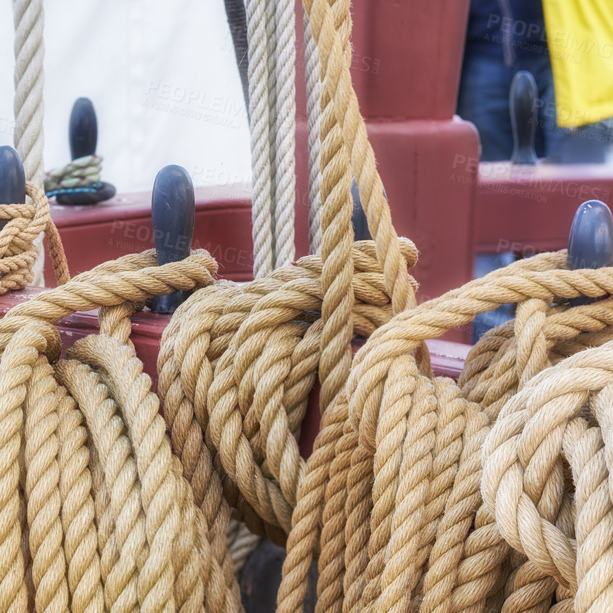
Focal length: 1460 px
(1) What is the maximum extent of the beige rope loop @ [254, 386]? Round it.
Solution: roughly 0.3 metres
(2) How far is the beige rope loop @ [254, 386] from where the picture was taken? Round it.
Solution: roughly 1.5 metres
